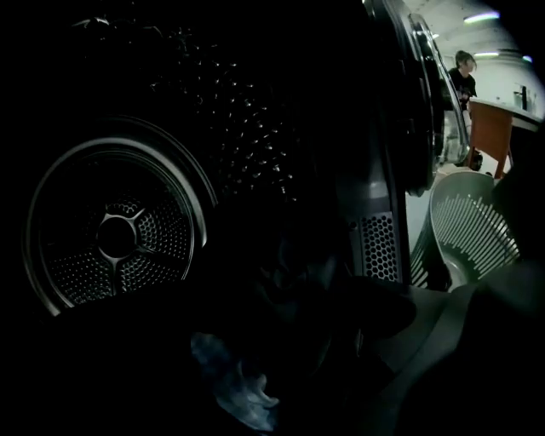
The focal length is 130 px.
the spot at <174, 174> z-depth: 28.2 cm
